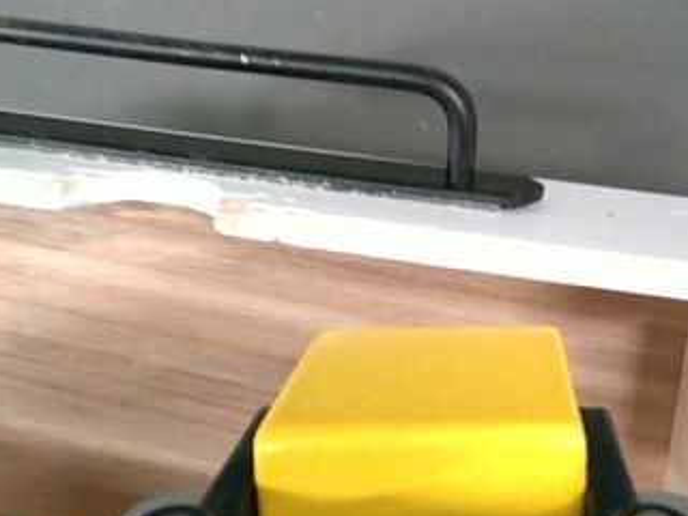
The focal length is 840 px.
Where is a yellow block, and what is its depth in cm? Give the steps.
Location: (418, 454)
Opposite edges: (259, 504), (581, 504)
Size in pixels = 581 − 259 = 322 px
Real size ≈ 4.6 cm
Distance = focal length × real size / size in pixels = 840 × 4.6 / 322 = 12.0 cm
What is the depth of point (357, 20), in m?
0.374
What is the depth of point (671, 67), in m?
0.368
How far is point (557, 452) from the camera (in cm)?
11.8
